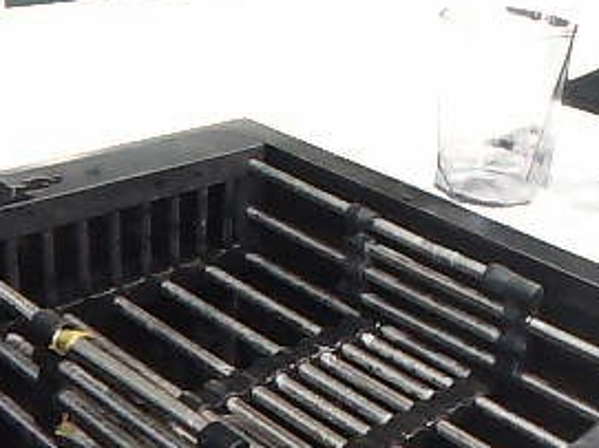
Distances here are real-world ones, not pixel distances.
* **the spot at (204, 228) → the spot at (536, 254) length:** 8 inches
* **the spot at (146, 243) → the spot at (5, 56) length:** 7 inches
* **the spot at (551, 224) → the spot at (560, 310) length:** 3 inches
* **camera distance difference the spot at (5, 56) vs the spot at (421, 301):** 5 inches
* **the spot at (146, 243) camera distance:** 23 inches
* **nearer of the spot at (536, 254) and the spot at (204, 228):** The spot at (536, 254)
